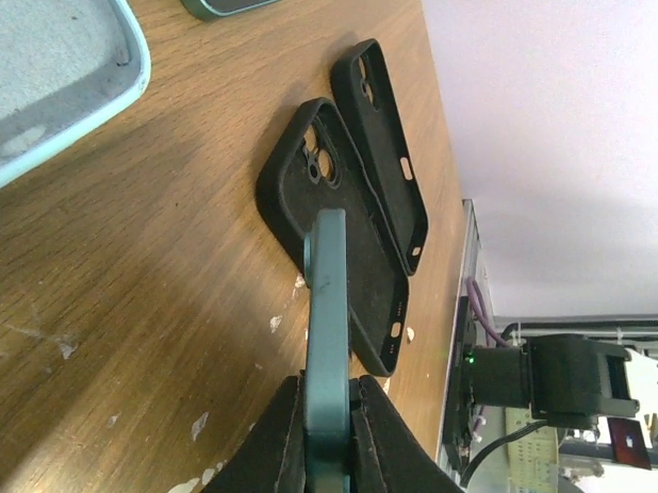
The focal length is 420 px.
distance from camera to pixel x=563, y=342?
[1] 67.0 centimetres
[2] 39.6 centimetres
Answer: [2]
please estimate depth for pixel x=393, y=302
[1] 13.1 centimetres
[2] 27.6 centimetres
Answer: [2]
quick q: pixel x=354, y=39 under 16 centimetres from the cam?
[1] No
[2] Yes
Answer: [1]
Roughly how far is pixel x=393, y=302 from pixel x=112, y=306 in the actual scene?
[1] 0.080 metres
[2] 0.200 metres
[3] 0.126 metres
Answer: [2]
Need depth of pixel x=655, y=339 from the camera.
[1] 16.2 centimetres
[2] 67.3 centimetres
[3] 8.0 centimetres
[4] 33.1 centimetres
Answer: [2]
